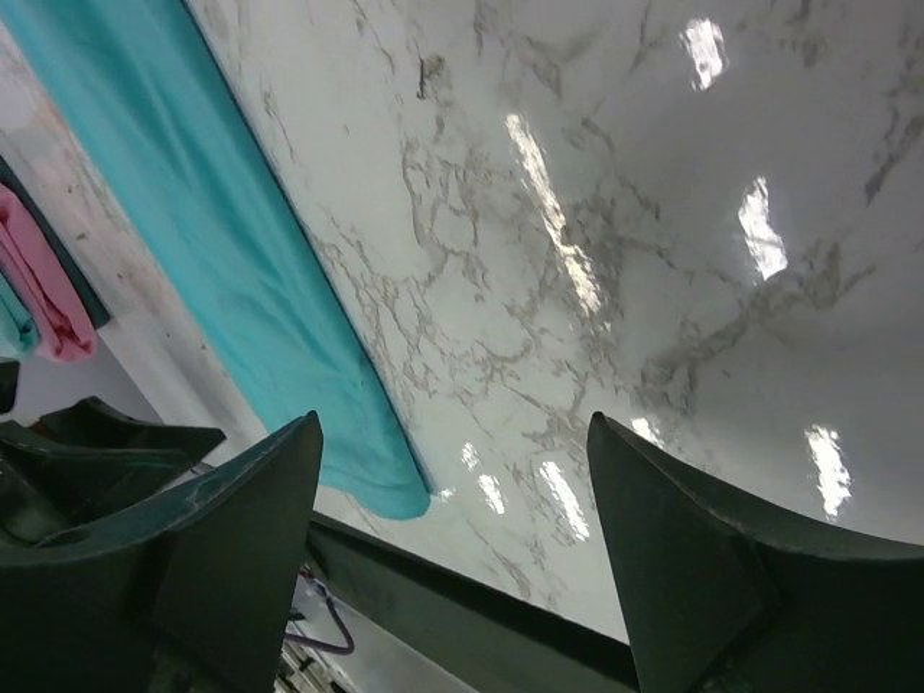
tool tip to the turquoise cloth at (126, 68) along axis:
0.162 m
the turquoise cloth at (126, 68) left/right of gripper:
left
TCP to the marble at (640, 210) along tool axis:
0.021 m
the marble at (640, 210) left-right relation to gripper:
right
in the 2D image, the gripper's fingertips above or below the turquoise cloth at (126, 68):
below
